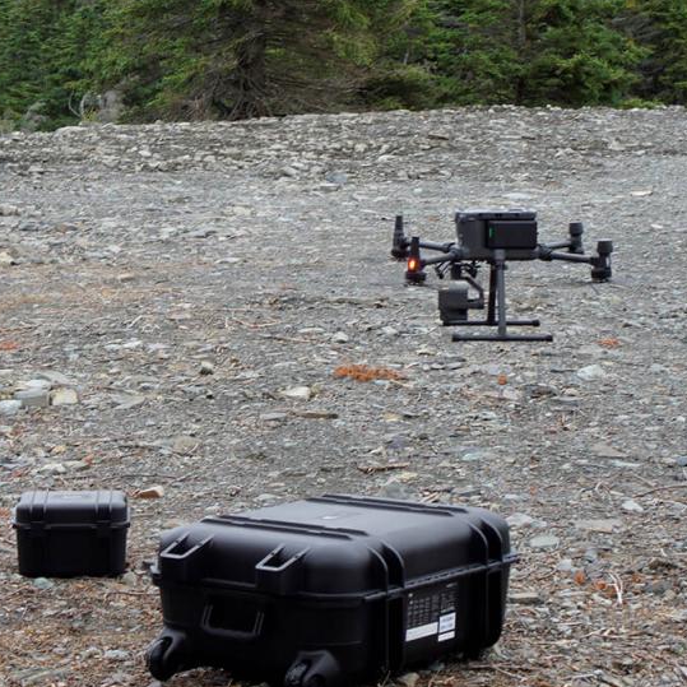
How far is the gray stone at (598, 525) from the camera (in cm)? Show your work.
Endpoints: (574, 526), (623, 526)
Physical span ≈ 16.8 cm
Span in pixels = 623 − 574 = 49 px
Focal length ≈ 1350 px
Distance = focal length × physical span / span in pixels = 1350 × 16.8 / 49 = 462.9 cm
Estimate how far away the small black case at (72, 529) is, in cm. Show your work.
Endpoints: (13, 527), (129, 527)
Physical span ≈ 36.2 cm
Span in pixels = 129 − 13 = 116 px
Distance = focal length × physical span / span in pixels = 1350 × 36.2 / 116 = 421.3 cm
